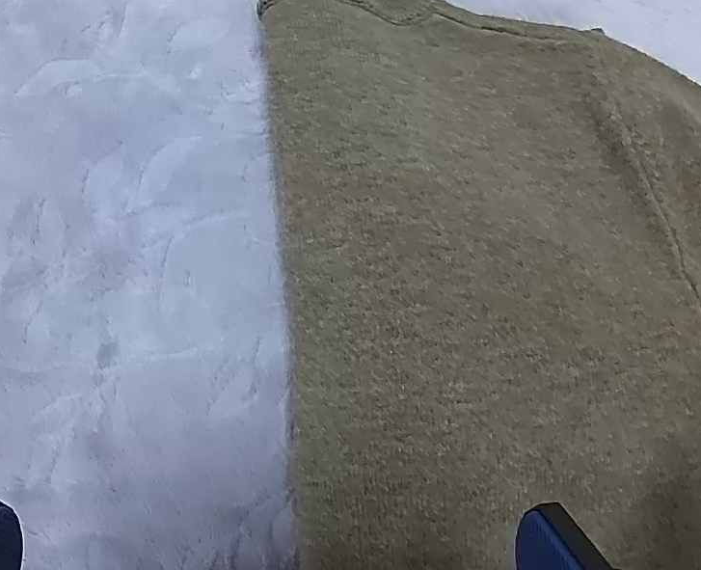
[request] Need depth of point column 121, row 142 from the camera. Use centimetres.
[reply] 24 centimetres
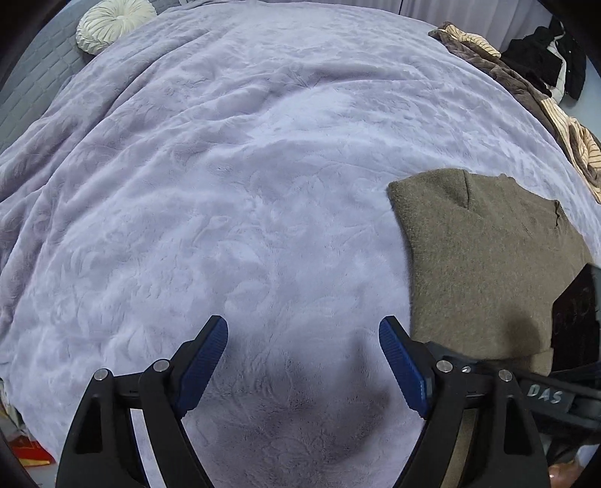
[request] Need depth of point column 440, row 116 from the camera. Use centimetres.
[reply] 23 centimetres
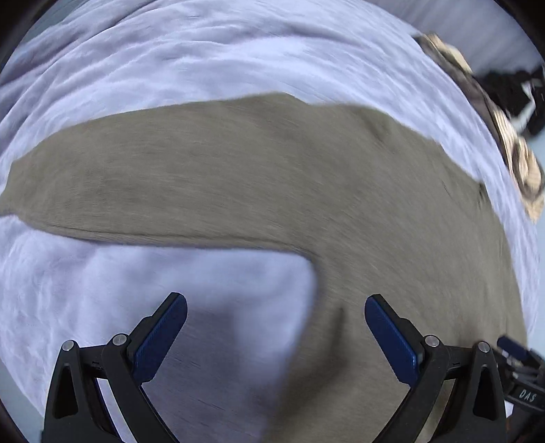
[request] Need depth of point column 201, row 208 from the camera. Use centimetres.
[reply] 15 centimetres
